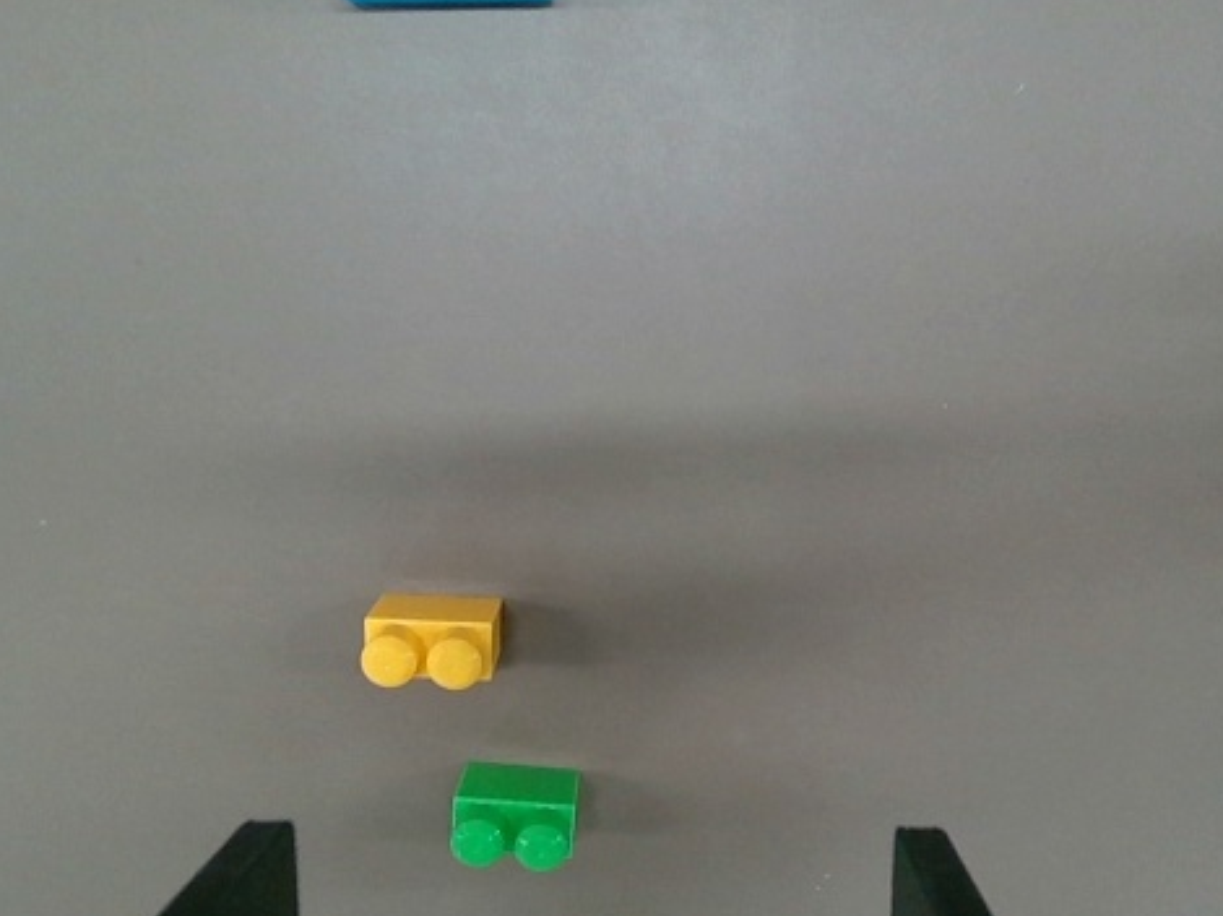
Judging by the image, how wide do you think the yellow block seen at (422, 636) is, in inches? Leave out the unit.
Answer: 2.5
